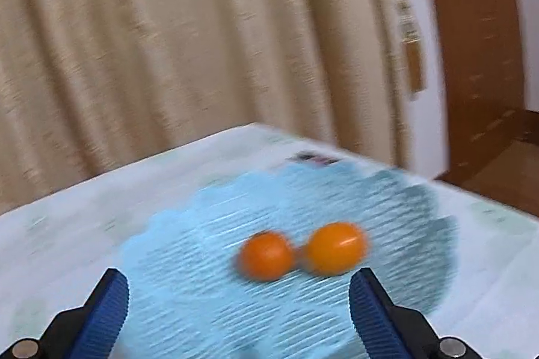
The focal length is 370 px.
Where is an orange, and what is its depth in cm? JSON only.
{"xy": [334, 248], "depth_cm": 23.0}
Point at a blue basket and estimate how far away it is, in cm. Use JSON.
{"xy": [204, 329], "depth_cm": 22.6}
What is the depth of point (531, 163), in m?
1.53
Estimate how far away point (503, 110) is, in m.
1.60
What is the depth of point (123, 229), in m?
0.40
